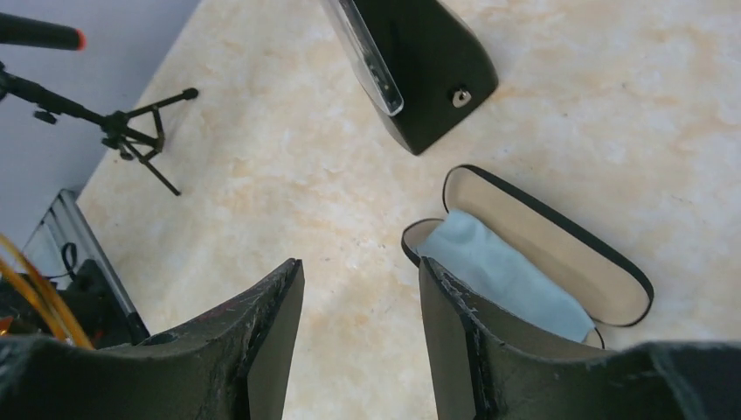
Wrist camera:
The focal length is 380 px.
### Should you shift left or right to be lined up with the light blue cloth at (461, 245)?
Right.

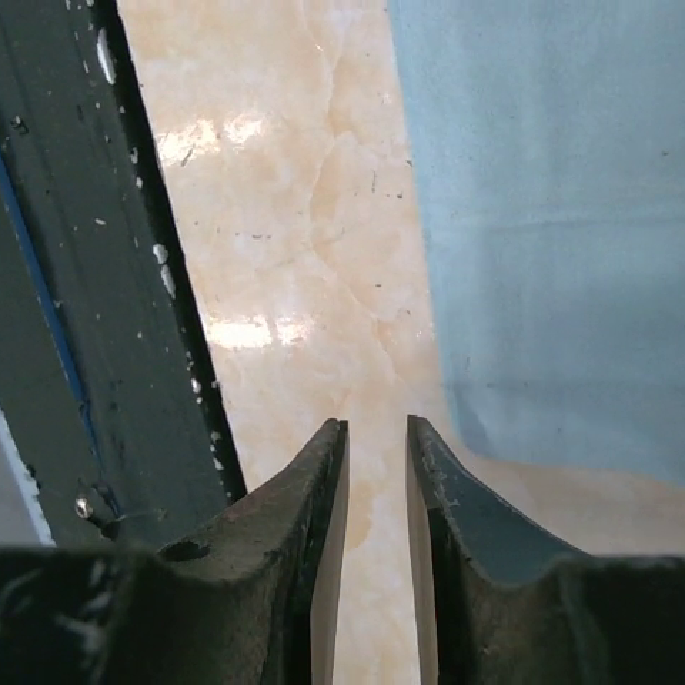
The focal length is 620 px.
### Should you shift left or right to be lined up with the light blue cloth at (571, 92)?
Right.

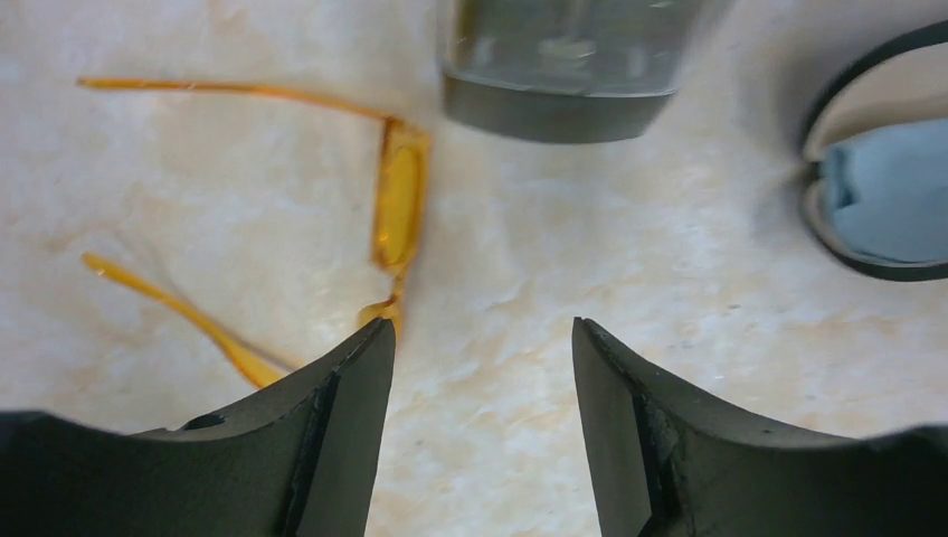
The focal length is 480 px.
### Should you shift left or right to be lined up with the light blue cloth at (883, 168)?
Right.

